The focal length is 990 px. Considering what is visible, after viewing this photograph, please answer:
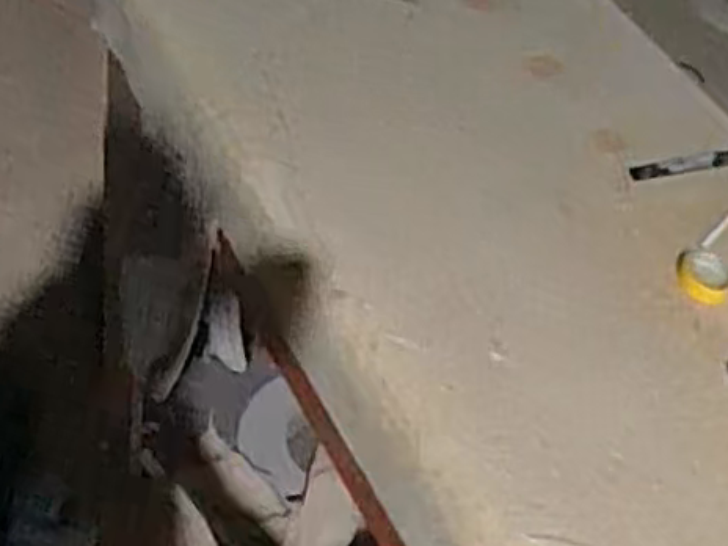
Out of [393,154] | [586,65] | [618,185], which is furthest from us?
[393,154]

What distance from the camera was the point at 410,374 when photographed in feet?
2.471

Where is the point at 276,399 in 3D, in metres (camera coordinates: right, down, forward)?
(-0.117, 0.170, 1.341)

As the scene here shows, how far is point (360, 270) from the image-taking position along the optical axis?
3.582 feet

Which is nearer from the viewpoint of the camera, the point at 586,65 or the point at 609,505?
the point at 609,505

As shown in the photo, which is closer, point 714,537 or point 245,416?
point 714,537

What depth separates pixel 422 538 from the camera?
27.37 inches

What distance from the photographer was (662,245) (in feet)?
2.829

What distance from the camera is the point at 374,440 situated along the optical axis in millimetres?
740

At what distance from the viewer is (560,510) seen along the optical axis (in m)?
0.682

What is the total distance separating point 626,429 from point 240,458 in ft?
2.384

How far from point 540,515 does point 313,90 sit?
706 mm

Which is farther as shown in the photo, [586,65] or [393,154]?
[393,154]

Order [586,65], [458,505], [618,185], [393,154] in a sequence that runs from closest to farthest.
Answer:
[458,505]
[618,185]
[586,65]
[393,154]

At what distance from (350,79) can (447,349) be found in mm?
568

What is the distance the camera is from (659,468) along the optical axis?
717mm

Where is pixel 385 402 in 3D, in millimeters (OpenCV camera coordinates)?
(16, 96, 735)

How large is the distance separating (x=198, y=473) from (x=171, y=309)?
0.252m

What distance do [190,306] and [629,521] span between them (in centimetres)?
72.0

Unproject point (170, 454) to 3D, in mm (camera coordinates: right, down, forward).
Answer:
(-293, 274, 1512)

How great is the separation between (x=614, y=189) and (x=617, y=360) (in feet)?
0.659

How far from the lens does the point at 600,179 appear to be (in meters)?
0.912

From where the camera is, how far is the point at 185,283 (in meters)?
1.233
